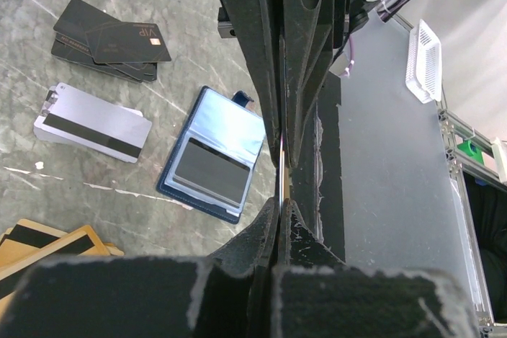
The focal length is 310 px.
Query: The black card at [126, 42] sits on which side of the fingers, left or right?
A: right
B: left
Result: B
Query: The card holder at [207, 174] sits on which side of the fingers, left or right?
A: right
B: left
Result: B
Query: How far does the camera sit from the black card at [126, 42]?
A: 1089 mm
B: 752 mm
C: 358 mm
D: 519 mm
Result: C
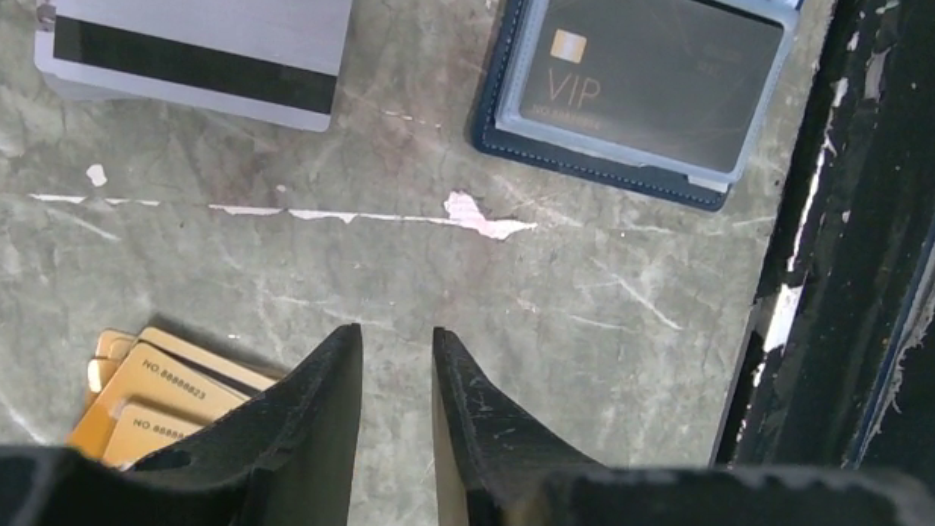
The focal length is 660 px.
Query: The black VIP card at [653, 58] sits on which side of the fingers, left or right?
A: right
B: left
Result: A
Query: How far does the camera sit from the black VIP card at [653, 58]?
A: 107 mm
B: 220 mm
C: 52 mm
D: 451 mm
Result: B
